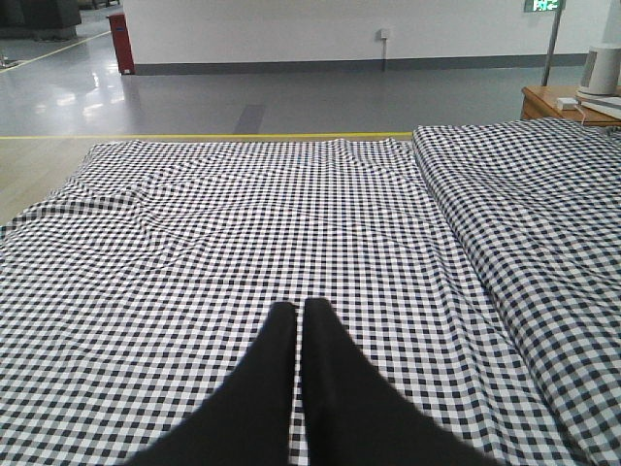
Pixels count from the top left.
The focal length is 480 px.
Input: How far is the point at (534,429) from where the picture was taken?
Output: Approx. 23.3 inches.
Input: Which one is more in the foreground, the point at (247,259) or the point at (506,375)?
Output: The point at (506,375).
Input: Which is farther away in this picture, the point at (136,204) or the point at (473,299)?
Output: The point at (136,204).
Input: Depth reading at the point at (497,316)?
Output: Approx. 30.1 inches.
